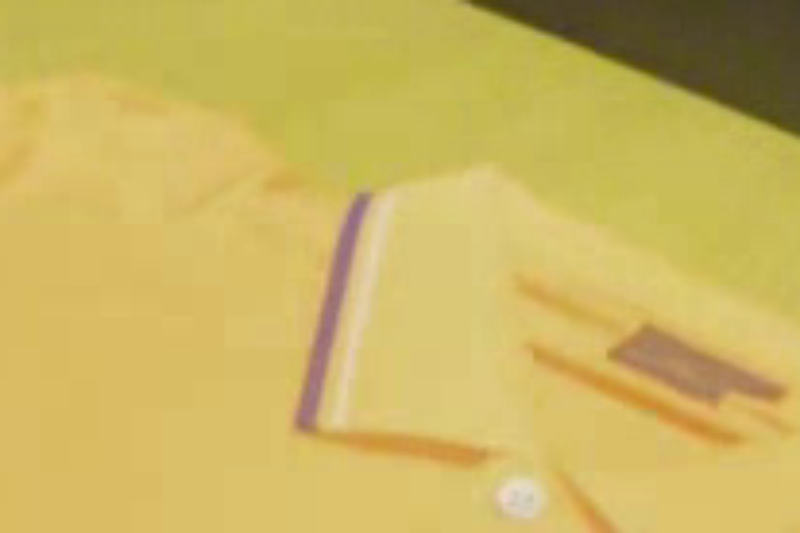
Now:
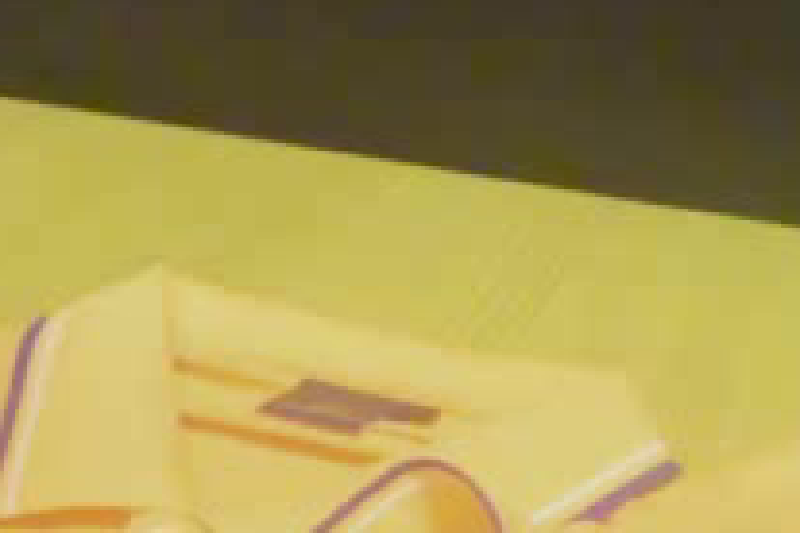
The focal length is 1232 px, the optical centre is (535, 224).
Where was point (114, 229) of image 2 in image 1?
[418, 113]
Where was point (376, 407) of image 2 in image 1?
[725, 375]
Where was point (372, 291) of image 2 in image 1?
[695, 241]
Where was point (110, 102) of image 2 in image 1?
out of view
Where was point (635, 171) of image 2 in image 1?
out of view
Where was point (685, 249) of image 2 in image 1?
out of view
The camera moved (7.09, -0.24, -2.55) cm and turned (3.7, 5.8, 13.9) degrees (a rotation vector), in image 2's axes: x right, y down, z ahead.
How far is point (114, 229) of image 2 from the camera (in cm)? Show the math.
In image 1: (418, 113)
Lens distortion: too large to triangulate
Depth by eye ≈ 45.4 cm
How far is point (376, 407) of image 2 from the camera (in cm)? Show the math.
In image 1: (725, 375)
Lens distortion: too large to triangulate
Depth by eye ≈ 32.9 cm
